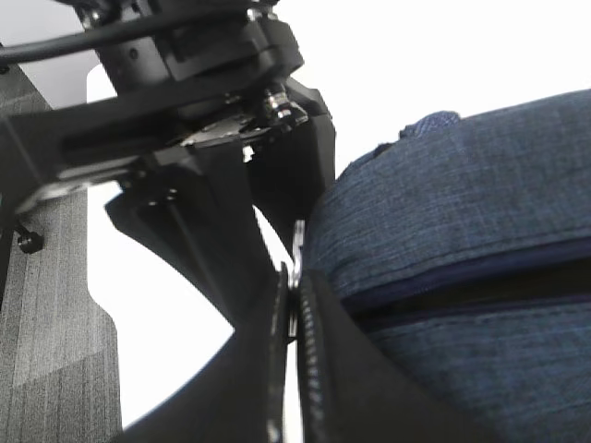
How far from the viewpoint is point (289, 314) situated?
102 millimetres

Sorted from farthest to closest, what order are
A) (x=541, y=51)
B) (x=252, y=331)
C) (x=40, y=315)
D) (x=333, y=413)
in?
(x=40, y=315), (x=541, y=51), (x=252, y=331), (x=333, y=413)

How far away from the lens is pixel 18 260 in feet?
5.35

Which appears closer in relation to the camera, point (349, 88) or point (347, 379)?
point (347, 379)

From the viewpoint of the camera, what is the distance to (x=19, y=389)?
1.28 metres

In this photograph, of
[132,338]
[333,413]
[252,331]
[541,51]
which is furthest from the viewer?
[541,51]

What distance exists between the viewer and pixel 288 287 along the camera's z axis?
105 mm

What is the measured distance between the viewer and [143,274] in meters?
0.40

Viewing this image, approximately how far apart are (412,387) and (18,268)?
184.6cm

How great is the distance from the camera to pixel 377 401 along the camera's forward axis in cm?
6.5

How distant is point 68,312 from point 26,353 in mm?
156

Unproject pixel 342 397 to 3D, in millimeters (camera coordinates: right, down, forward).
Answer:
(6, 28, 66)

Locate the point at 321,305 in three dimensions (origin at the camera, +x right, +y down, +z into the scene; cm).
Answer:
(0.5, 2.1, 9.5)

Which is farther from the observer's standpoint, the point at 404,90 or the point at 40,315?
the point at 40,315

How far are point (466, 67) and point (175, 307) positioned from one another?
0.40 metres

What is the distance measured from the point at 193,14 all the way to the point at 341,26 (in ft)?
1.76

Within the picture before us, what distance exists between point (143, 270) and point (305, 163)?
272mm

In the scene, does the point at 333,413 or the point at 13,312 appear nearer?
the point at 333,413

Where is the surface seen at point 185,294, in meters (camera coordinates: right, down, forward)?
(-0.094, 0.075, 0.378)

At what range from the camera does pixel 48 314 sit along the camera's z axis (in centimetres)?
143.3

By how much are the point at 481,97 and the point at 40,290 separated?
60.06 inches

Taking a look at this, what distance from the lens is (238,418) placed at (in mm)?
60

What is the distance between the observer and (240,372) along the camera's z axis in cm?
7.3
